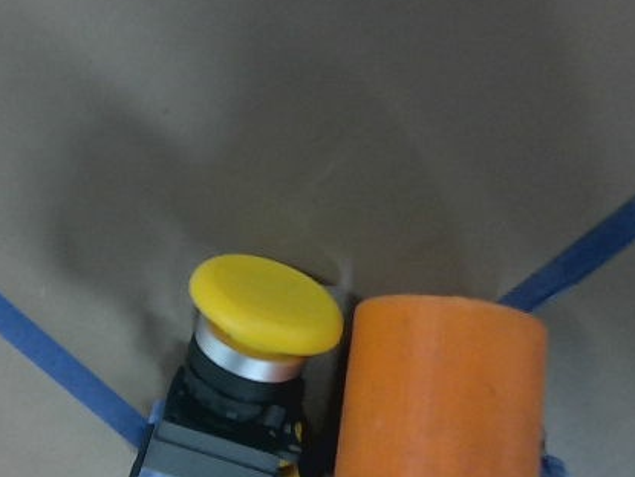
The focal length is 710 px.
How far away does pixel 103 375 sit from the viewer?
7.90 inches

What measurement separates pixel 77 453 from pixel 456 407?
0.396 feet

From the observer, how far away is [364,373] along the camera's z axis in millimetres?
165

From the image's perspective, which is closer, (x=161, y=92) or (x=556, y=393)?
(x=161, y=92)

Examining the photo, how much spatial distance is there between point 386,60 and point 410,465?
0.314 feet

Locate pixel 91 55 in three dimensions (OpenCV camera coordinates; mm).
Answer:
(-56, -45, 174)

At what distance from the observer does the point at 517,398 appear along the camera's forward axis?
156mm

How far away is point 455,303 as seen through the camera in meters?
0.158

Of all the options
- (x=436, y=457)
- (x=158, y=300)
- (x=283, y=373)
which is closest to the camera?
(x=436, y=457)

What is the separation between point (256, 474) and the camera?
17.9 cm

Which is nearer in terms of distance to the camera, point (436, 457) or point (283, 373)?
point (436, 457)

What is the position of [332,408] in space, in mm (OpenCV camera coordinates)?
(5, 50, 207)

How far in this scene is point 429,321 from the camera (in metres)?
0.158

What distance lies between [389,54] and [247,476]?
11.1 centimetres

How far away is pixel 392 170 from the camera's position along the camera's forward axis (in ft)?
0.608

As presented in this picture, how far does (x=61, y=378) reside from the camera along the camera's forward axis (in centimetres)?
20.0

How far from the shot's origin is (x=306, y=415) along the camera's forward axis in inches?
8.13

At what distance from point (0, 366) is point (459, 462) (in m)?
0.132

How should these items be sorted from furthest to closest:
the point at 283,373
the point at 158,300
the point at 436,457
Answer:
the point at 158,300
the point at 283,373
the point at 436,457

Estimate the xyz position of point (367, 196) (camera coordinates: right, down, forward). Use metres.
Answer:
(0.013, -0.011, 0.187)

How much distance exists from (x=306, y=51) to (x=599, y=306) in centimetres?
10.4

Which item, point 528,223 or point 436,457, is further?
point 528,223

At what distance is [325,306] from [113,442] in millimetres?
84
